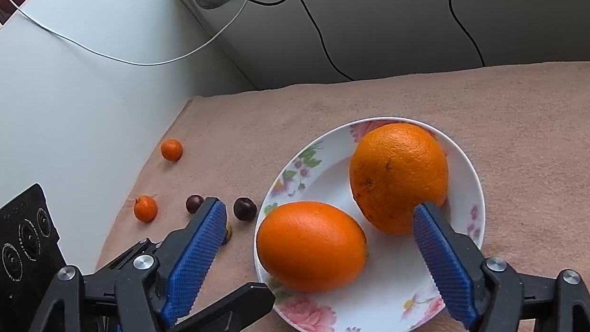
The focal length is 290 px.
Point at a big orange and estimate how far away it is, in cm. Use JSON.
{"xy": [398, 166], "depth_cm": 16.5}
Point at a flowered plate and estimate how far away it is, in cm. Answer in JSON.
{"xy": [392, 297], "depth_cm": 16.4}
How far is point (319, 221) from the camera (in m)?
0.175
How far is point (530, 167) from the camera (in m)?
0.178
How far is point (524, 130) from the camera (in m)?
0.197
